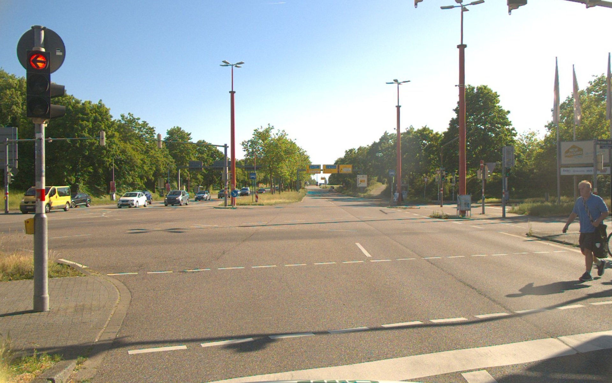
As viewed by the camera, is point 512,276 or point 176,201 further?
point 176,201

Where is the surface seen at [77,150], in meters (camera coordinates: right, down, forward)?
(-28.03, -4.36, 61.71)

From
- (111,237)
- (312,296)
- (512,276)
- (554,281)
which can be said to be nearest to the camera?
(312,296)

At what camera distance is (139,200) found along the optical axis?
158 ft

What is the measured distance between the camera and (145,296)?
304 inches

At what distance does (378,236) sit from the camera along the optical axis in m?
17.3

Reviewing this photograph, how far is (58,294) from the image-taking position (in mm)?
7791

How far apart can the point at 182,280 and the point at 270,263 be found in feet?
8.29

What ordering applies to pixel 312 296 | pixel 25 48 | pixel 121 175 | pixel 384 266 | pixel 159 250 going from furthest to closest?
pixel 121 175 > pixel 159 250 > pixel 384 266 > pixel 312 296 > pixel 25 48

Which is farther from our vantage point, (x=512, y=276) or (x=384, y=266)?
(x=384, y=266)

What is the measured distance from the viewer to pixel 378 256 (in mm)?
12290

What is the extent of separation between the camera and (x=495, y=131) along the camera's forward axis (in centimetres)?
6343

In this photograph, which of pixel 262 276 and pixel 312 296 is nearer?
pixel 312 296

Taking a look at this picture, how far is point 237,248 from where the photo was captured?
13713 mm

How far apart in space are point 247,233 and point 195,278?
29.4 ft

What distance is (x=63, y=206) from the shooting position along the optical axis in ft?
135

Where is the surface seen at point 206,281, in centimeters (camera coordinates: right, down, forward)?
(-181, 154, 892)

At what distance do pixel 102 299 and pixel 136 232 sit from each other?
11.7 meters

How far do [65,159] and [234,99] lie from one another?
106 ft

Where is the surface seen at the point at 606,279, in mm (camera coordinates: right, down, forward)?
(5345, 1575, 9307)

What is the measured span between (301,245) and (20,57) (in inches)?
354

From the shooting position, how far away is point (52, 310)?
263 inches

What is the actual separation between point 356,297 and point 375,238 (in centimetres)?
931
